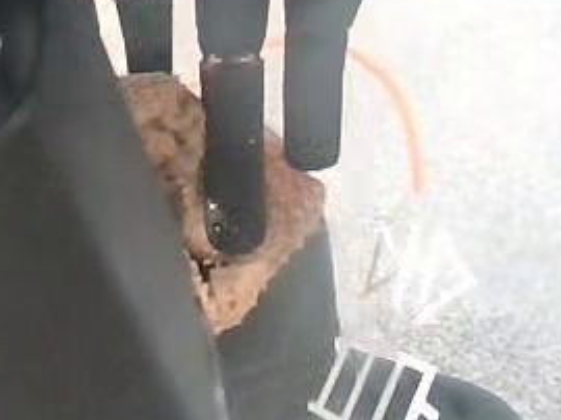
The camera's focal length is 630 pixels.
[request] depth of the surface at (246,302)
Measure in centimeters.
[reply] 13.0 cm
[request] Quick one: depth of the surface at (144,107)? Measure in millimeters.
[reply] 109 mm
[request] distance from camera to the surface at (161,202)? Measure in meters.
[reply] 0.076 m
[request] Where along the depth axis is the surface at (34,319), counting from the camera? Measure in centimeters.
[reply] 6.3 cm
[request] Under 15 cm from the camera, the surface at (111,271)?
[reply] yes
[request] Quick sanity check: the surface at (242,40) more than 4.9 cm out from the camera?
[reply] yes
